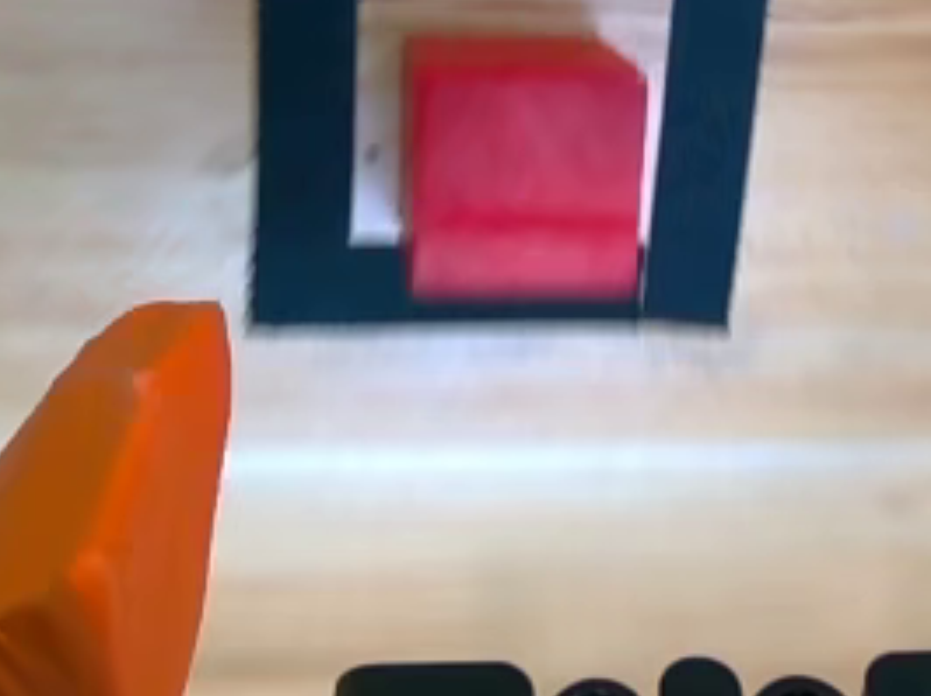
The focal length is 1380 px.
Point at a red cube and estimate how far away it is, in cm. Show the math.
Pixel: (530, 131)
Opposite edges: (407, 167), (642, 167)
Span in the image = 642 − 407 = 235 px
True span ≈ 4.1 cm
Distance from the camera = focal length × true span / span in the image = 1380 × 4.1 / 235 = 24.1 cm
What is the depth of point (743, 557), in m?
0.317
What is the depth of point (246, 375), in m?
0.286
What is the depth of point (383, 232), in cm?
28.1
